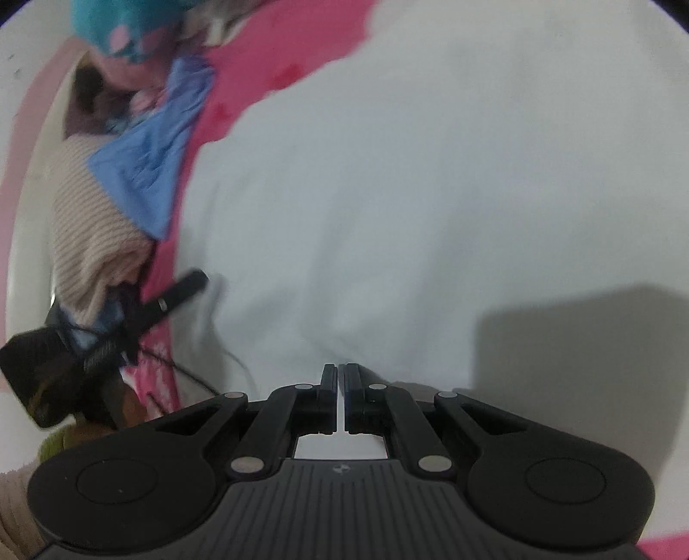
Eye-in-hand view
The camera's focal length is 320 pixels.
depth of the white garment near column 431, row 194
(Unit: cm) 14.3 cm
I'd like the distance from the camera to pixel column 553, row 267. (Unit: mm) 105 mm
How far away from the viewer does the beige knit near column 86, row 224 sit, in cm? 41.6 cm
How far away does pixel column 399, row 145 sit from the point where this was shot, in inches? 6.1 in
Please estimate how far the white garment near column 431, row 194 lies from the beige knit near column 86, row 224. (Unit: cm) 57.2 cm
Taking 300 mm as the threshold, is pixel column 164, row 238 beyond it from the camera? yep
